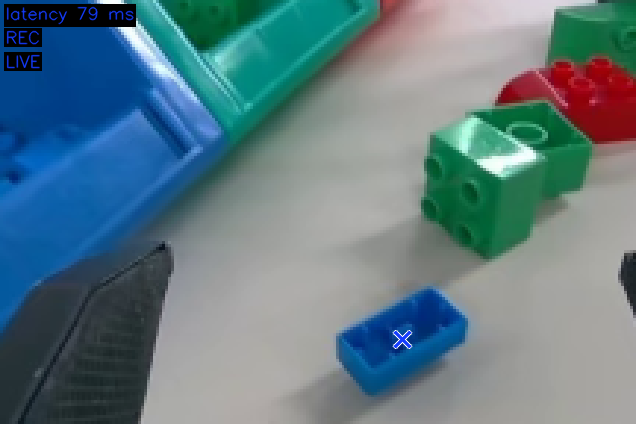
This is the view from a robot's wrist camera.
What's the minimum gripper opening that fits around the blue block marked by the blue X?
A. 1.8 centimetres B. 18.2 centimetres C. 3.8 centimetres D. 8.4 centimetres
A
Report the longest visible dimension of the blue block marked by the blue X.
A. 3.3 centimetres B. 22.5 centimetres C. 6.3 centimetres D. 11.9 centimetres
A
